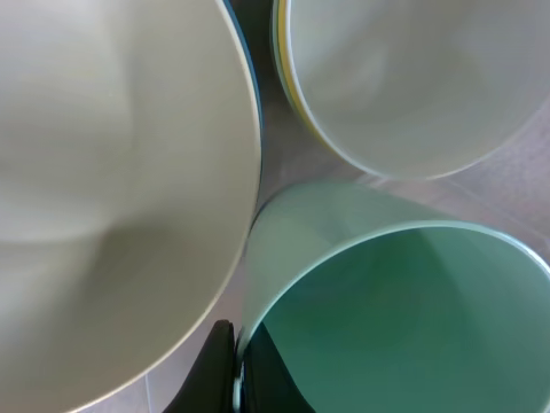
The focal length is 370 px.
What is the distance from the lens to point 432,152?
172 millimetres

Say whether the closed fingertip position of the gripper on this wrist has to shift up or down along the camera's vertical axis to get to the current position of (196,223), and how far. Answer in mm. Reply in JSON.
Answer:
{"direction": "up", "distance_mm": 27}

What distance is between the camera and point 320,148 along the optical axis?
0.699ft

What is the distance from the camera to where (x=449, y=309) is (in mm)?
136

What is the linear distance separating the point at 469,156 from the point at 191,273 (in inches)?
5.02

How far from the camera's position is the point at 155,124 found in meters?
0.160

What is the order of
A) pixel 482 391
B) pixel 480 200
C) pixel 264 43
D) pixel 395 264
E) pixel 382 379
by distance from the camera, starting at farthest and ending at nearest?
pixel 480 200
pixel 264 43
pixel 395 264
pixel 382 379
pixel 482 391

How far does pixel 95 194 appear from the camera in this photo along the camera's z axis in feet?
0.542

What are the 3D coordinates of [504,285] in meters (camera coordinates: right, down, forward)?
(0.068, 0.023, 0.116)

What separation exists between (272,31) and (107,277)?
0.137m

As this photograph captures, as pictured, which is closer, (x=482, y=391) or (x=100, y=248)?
(x=482, y=391)

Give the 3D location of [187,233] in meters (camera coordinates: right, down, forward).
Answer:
(-0.038, 0.012, 0.160)

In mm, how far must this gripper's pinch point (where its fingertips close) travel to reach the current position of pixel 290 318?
70

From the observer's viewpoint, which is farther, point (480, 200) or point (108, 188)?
point (480, 200)

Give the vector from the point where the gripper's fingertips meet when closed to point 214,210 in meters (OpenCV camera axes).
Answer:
(-0.016, -0.032, 0.059)

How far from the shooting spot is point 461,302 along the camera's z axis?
0.133 m

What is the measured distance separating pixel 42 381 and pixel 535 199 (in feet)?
1.039

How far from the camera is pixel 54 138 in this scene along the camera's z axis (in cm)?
15.2

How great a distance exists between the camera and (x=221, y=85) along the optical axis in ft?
0.450

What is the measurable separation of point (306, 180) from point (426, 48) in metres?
0.087

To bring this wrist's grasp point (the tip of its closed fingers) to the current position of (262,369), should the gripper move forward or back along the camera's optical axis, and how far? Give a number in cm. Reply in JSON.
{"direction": "back", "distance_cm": 2.7}

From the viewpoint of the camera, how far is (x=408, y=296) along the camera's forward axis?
15.2 centimetres

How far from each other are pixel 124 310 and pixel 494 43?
19.9 centimetres

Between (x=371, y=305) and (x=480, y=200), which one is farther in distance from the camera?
(x=480, y=200)

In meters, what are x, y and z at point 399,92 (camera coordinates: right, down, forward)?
(0.061, -0.056, 0.188)

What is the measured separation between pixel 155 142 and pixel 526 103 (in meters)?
0.159

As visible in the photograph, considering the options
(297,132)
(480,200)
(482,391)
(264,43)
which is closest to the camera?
(482,391)
